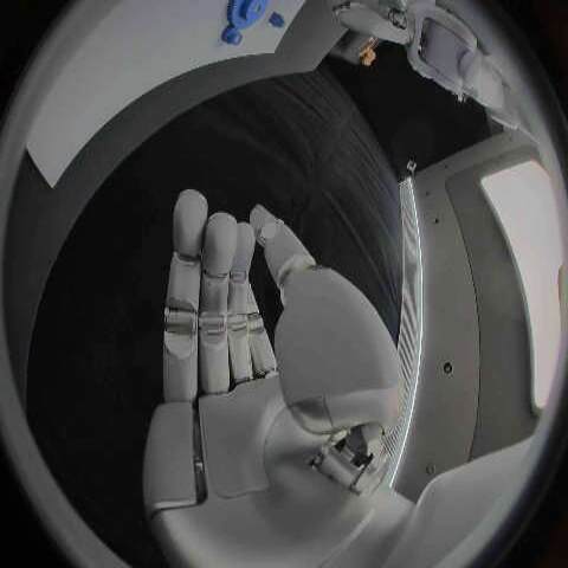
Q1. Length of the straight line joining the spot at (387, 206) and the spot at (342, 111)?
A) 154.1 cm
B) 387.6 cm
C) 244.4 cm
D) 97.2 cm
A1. D

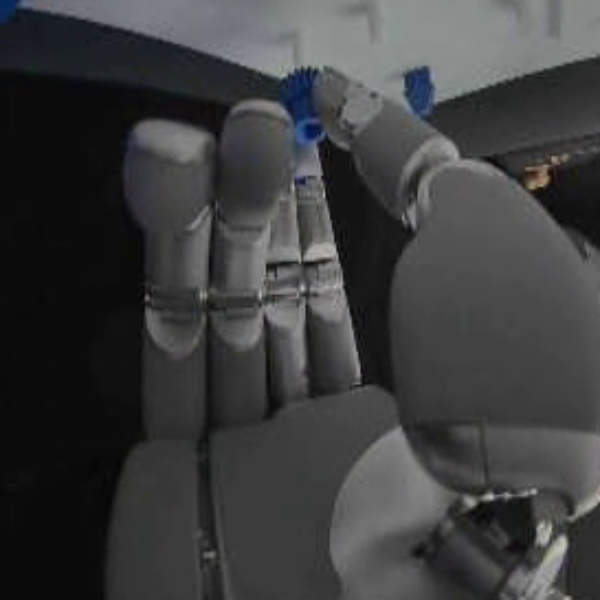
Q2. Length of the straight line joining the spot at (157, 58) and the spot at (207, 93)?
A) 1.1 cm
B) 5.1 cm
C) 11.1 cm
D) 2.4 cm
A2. B

